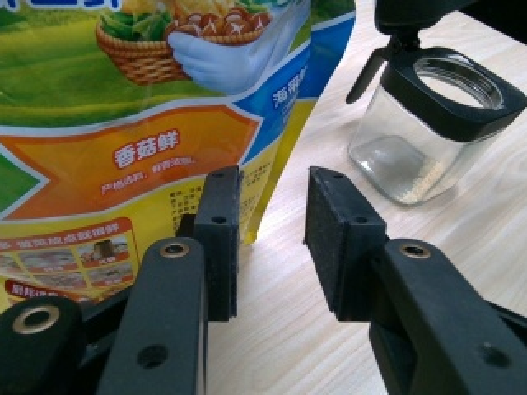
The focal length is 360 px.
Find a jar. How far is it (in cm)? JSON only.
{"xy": [429, 130], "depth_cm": 21.8}
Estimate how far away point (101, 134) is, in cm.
9.8
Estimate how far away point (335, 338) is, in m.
0.193
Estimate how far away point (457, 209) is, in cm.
27.0
